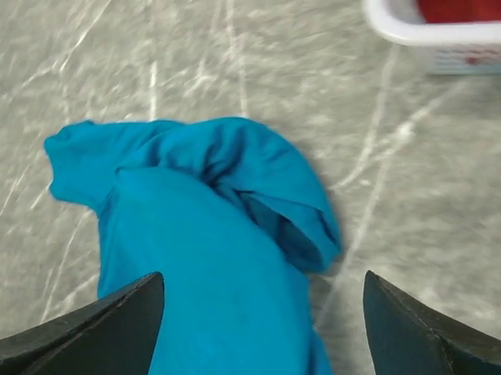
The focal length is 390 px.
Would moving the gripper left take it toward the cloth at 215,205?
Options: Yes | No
Yes
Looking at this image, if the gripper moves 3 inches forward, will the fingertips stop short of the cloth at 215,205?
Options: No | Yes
Yes
